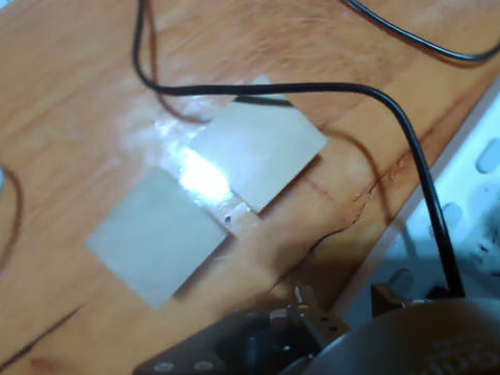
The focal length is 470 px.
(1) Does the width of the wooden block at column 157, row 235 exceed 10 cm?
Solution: nope
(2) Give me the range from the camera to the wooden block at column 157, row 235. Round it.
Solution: 22 cm
